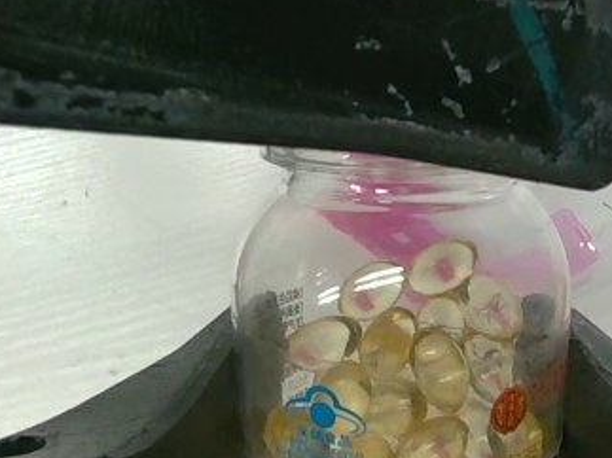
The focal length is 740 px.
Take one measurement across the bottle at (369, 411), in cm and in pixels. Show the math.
Physical span ~ 4.5 cm
Edges: (243, 411), (559, 411)
Span in pixels = 559 - 243 = 316 px
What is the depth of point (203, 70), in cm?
6.0
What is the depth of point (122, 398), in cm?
9.1
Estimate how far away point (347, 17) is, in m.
0.063
